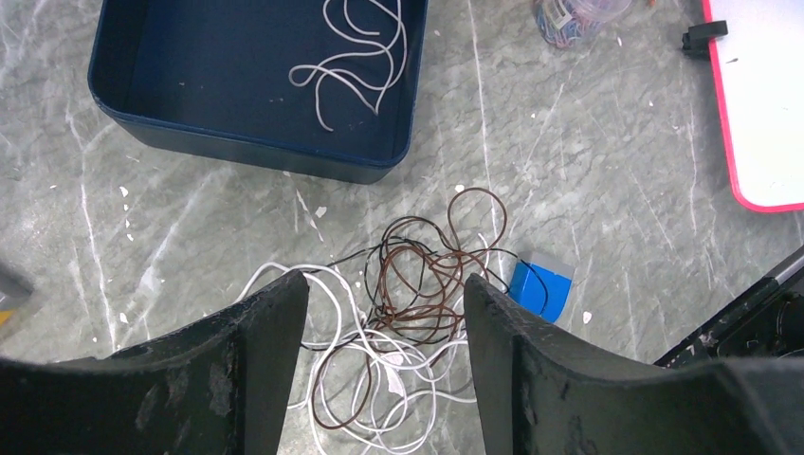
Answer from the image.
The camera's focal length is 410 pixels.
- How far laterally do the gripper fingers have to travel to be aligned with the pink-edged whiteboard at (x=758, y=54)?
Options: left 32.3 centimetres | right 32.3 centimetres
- right 32.3 centimetres
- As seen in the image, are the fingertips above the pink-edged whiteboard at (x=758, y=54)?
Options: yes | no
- no
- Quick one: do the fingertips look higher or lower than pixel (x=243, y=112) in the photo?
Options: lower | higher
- lower
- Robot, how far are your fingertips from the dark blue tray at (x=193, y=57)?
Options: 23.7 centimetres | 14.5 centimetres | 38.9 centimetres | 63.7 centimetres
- 23.7 centimetres
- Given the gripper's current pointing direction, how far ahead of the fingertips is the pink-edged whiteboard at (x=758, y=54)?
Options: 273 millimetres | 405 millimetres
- 273 millimetres
